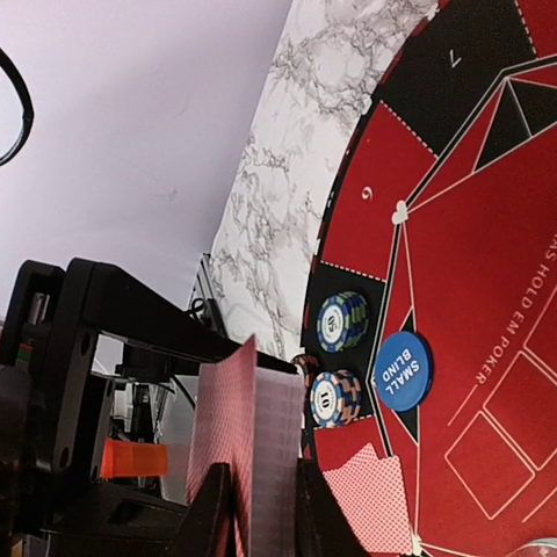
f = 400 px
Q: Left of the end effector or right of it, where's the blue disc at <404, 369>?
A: right
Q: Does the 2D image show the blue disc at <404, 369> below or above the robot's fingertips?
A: above
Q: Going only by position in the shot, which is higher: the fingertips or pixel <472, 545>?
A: the fingertips
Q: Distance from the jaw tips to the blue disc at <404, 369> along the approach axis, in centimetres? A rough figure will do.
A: 11
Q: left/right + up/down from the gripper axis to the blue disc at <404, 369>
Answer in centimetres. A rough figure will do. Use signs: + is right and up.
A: (9, -6)
